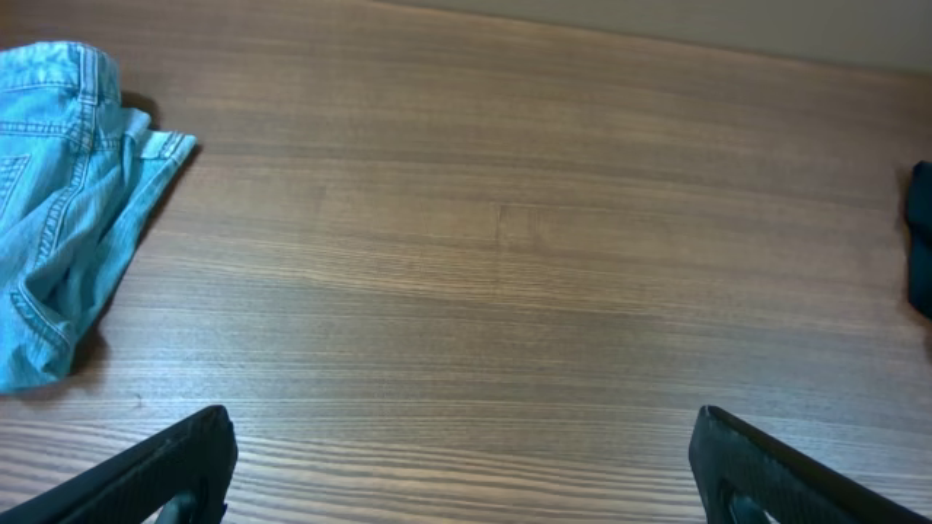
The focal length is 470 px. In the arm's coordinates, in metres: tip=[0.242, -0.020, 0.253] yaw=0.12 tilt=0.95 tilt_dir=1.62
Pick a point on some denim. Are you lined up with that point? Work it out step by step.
Denim: pixel (89, 166)
Where the gripper would land, going straight down: (421, 491)
Gap right in the picture ≈ -0.285 m
Gap up in the picture ≈ 0.233 m
Picture right, in the arm's axes = (cos(yaw), sin(yaw)) = (cos(0.12), sin(0.12)) = (0.993, 0.120)
Picture up, in the arm's axes = (-sin(yaw), cos(yaw)) = (-0.120, 0.993)
Move = gap right * picture right + gap up * picture up = -0.285 * (0.993, 0.120) + 0.233 * (-0.120, 0.993) = (-0.311, 0.197) m
New position = tip + move = (0.242, -0.020) + (-0.311, 0.197) = (-0.069, 0.177) m
Distance to move = sqrt((-0.311)^2 + 0.197^2) = 0.368 m
Lined up (within 0.02 m)? 0.368 >= 0.02, so no
